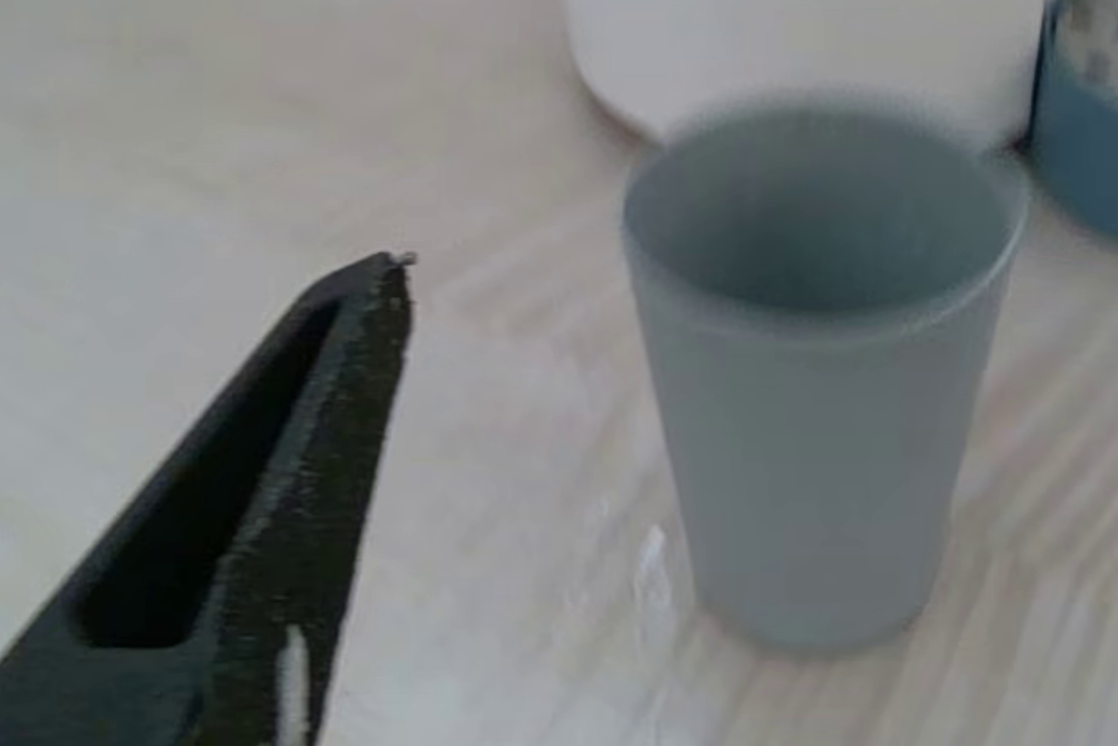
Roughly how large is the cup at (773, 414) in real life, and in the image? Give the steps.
True span ≈ 13.4 cm
Opposite edges: (723, 619), (852, 96)
Span in the image = sqrt((852 - 723)^2 + (619 - 96)^2) = 539 px
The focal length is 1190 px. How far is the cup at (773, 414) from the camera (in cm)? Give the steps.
Distance = focal length * true span / span in the image = 1190 * 13.4 / 539 = 29.6 cm
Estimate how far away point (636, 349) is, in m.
0.393
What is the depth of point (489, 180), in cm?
48.6
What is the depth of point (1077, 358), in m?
0.370
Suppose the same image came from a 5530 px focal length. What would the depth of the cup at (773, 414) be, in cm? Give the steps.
Distance = focal length * true span / span in the image = 5530 * 13.4 / 539 = 137.5 cm
